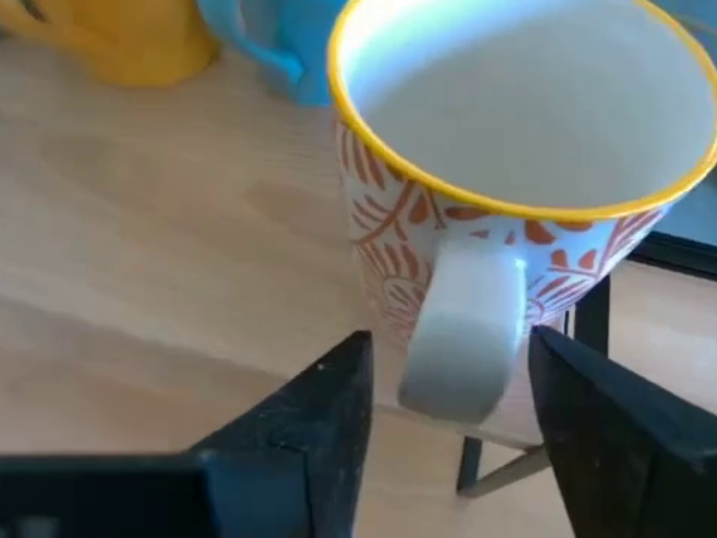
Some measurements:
### which way does the orange-patterned mug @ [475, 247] move in the image to get to the white handle, up or down? Answer in JSON.
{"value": "down"}

### Right or left: which way would the orange-patterned mug need to move to be horizontally centred in the frame? Answer in JSON.
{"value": "left"}

